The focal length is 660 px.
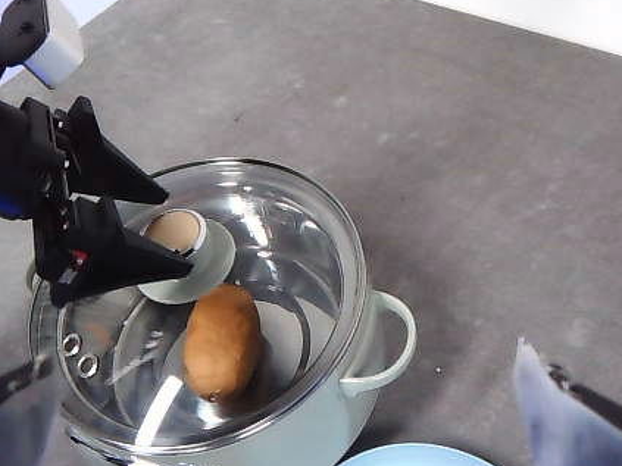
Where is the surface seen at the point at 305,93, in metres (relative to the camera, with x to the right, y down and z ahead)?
(-0.007, -0.164, 0.781)

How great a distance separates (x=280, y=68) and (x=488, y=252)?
0.364m

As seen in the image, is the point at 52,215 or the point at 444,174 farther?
the point at 444,174

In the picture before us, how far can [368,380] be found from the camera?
1.363 ft

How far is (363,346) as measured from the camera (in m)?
0.433

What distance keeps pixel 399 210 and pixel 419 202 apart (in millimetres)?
22

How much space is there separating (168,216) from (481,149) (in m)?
0.375

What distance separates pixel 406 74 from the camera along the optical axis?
0.775 m

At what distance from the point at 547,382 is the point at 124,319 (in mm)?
475

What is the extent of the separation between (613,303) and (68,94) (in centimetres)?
67.5

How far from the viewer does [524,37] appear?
2.567 feet

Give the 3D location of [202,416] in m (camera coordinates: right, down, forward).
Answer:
(-0.083, 0.140, 0.501)

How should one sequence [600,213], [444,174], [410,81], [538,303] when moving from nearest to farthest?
[538,303]
[600,213]
[444,174]
[410,81]

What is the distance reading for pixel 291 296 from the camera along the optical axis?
1.885 feet

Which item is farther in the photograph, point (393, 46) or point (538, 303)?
point (393, 46)

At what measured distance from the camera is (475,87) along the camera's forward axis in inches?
29.21

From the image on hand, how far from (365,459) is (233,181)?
23.5 cm

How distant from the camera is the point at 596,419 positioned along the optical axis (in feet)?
0.345

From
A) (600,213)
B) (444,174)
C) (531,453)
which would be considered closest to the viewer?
(531,453)

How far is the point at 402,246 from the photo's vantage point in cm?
62.4

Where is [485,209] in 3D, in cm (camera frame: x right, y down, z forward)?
(16.6, -2.2, 63.6)

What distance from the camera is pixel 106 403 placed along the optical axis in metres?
0.478

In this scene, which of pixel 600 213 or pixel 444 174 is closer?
pixel 600 213
